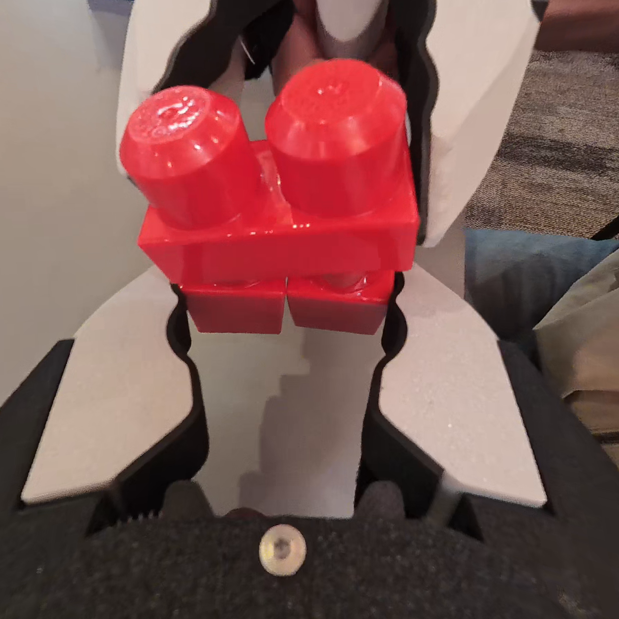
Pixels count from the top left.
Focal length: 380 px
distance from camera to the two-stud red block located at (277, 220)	8 centimeters.
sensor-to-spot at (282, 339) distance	23 centimeters.
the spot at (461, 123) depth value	8 centimeters.
